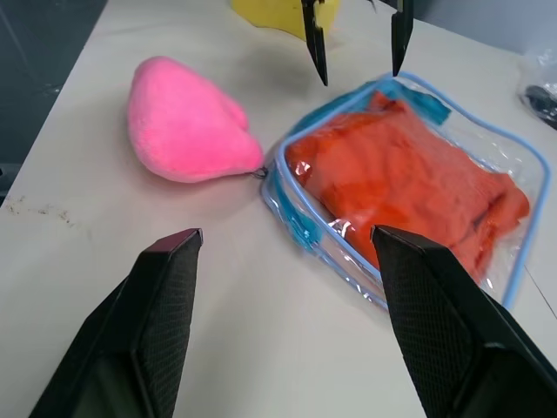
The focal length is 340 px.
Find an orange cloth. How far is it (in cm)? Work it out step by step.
Position in the image: (376, 167)
Edge pixels: (314, 131), (491, 255)
Apparent size = √((491 − 314)² + (255 − 131)²) = 216 px
True size ≈ 16.3 cm
Distance = focal length × true size ÷ apparent size = 340 × 16.3 ÷ 216 = 25.7 cm
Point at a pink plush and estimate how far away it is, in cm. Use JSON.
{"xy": [190, 137], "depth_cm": 19.6}
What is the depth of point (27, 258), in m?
0.173
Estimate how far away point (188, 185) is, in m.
0.231
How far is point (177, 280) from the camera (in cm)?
7.7
